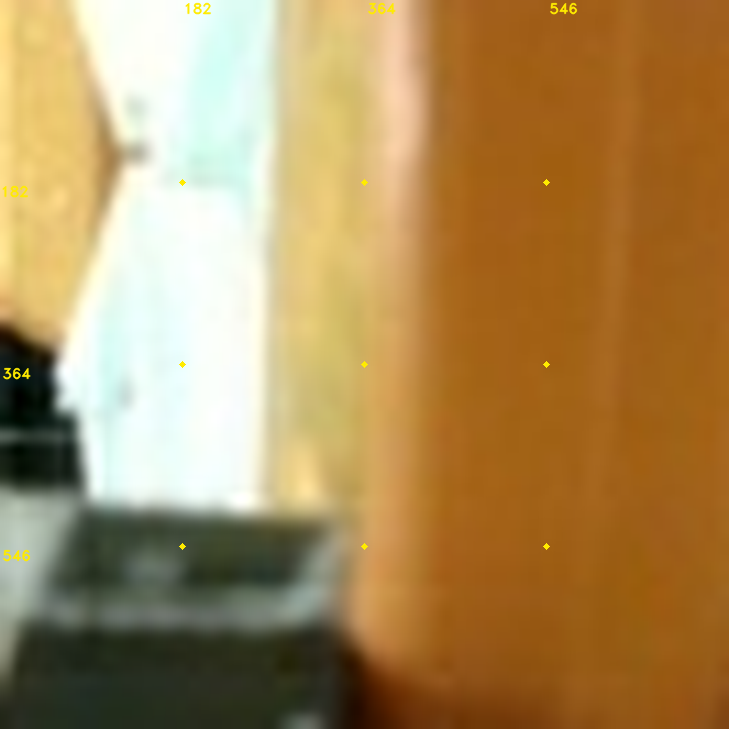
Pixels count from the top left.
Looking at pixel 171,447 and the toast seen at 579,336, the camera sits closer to the toast seen at 579,336.
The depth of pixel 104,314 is 264 millimeters.
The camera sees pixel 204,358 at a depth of 181 millimeters.
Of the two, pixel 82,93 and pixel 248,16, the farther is pixel 82,93.
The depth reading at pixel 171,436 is 220 millimeters.
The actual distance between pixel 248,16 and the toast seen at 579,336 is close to 132 millimeters.
